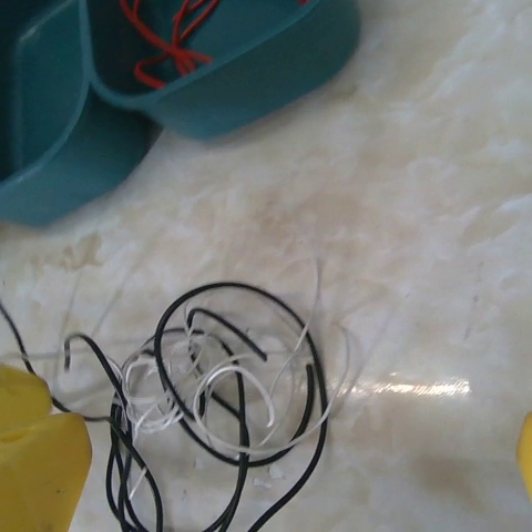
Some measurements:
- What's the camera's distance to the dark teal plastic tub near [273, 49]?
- 0.214 metres
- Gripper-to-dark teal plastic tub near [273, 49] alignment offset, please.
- left: 0.014 metres; up: 0.078 metres
